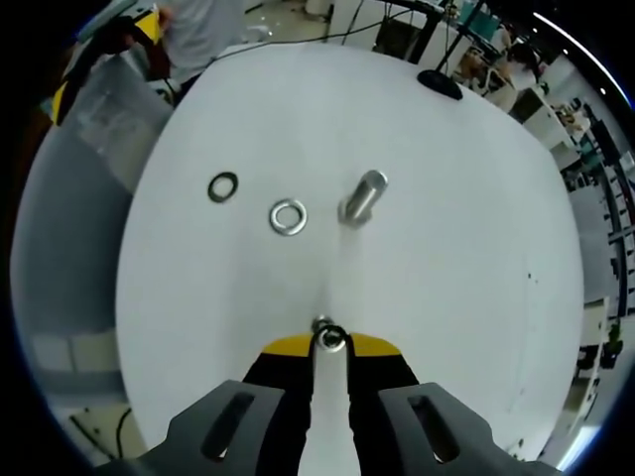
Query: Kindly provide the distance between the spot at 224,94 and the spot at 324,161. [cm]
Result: My estimate is 19.8 centimeters.
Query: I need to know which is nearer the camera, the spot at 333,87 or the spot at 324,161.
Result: The spot at 324,161 is closest.
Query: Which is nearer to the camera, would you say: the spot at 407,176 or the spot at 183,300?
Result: That would be the spot at 183,300.
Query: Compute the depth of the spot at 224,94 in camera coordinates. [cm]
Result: About 22.8 centimeters from the camera.
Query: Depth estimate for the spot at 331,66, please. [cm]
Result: 26.8 centimeters or so.
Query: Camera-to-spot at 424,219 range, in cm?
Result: It's roughly 20.9 centimeters from the lens.
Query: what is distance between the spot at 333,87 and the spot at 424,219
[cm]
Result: Just about 22.8 centimeters.
